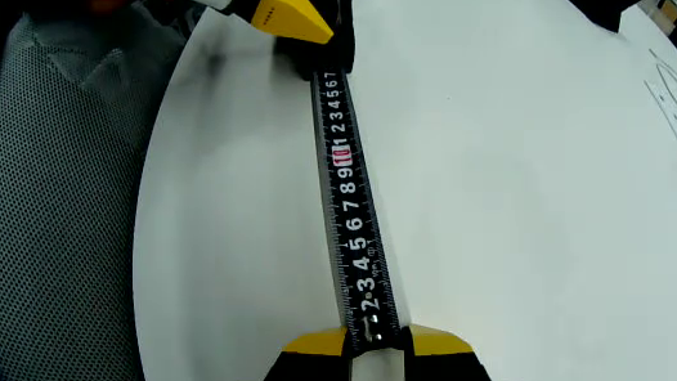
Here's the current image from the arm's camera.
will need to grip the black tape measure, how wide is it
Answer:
2.4 cm
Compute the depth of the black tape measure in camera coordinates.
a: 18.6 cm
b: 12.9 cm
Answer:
b
